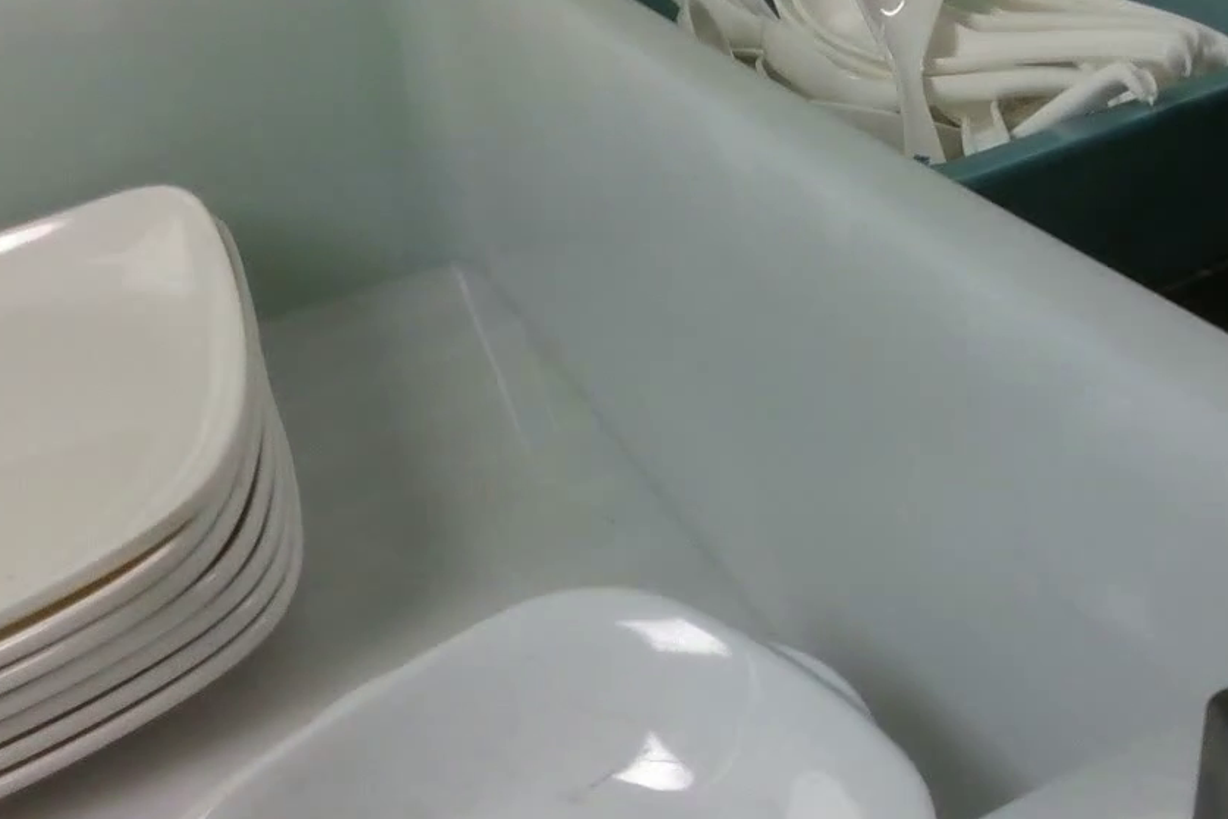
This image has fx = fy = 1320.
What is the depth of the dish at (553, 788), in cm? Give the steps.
True size ≈ 13.2 cm
Opposite edges: (248, 768), (914, 768)
Size in the image = 914 - 248 = 666 px
Distance from the camera = focal length × true size / size in the image = 1320 × 13.2 / 666 = 26.2 cm
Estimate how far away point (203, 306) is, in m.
0.442
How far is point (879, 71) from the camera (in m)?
0.527
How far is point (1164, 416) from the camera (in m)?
0.194
